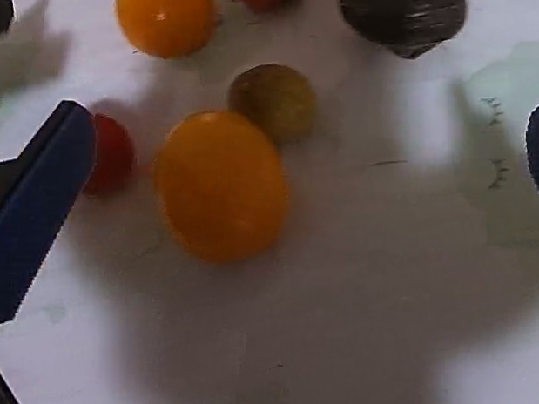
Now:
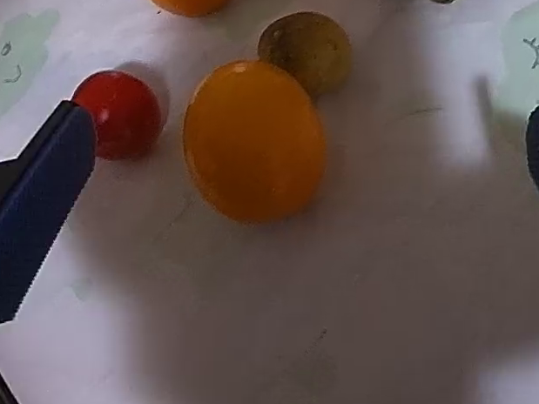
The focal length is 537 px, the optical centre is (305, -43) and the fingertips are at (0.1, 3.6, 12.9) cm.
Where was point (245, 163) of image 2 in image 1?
[212, 204]
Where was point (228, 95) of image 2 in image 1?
[197, 140]
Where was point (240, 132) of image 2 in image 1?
[208, 174]
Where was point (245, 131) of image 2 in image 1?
[213, 178]
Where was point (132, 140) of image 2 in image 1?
[107, 177]
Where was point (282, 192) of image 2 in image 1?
[246, 233]
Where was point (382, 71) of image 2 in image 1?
[345, 123]
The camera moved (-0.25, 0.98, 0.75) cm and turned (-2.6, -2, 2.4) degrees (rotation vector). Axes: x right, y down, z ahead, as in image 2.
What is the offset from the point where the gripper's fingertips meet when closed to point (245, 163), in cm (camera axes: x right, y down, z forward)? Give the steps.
Same point in image 1: (212, 204)
Lens distortion: too large to triangulate
Depth by eye ≈ 12.1 cm
Right of the camera ≈ -1.4 cm
Down from the camera ≈ 4.9 cm
From the fingertips = (right, down, depth) - fingertips = (-1.4, 4.9, 12.1) - (0.1, 3.6, 12.9) = (-1.5, 1.3, -0.8) cm
Between the fingers? maybe
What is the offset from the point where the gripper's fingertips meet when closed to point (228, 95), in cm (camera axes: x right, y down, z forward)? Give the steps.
Same point in image 1: (197, 140)
Lens distortion: too large to triangulate
Depth by eye ≈ 13.1 cm
Right of the camera = (x - centre x) * depth / focal length = (228 - 305) * 13.1 / 537 = -1.9 cm
Down from the camera = (y - centre y) * depth / focal length = (95 - (-43)) * 13.1 / 537 = 3.4 cm
From the fingertips = (right, down, depth) - fingertips = (-1.9, 3.4, 13.1) - (0.1, 3.6, 12.9) = (-2.0, -0.2, 0.2) cm
Between the fingers? maybe
